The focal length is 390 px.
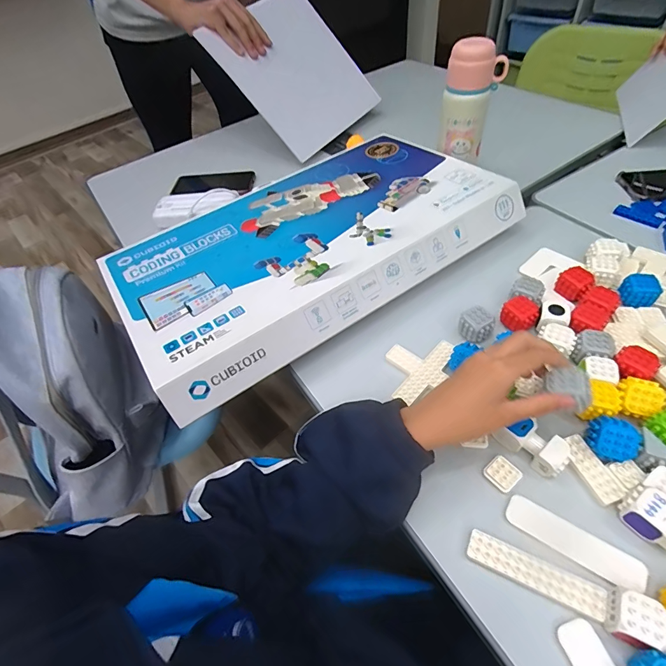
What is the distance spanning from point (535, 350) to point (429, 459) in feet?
0.448

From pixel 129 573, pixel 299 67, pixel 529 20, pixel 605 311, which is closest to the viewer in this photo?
pixel 129 573

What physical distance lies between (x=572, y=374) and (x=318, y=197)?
1.424ft

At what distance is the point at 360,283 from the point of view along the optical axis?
0.470 metres

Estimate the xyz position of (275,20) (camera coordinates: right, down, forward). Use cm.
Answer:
(-11.9, -64.6, 79.8)

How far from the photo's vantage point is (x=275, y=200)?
616mm

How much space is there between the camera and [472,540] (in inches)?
13.13

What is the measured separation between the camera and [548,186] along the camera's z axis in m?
0.674

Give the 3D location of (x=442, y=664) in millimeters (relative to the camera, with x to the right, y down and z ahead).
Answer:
(106, 322, 375)

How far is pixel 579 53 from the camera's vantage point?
3.707ft

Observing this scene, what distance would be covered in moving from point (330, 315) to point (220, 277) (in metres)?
0.157

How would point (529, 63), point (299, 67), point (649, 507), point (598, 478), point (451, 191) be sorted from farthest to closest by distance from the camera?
point (529, 63)
point (299, 67)
point (451, 191)
point (598, 478)
point (649, 507)

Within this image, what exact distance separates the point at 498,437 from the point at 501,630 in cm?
16.0

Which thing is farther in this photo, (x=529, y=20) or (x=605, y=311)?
(x=529, y=20)

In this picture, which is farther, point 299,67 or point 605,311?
point 299,67

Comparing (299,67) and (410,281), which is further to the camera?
(299,67)

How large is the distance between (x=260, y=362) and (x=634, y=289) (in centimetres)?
45.6

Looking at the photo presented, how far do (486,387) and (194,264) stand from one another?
0.404m

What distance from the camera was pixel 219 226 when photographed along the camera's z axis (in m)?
0.581

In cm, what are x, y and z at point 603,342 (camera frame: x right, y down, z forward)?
(29.6, 1.1, 42.1)

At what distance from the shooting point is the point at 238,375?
420 mm

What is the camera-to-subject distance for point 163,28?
3.618ft

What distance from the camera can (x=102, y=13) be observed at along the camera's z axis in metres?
1.046
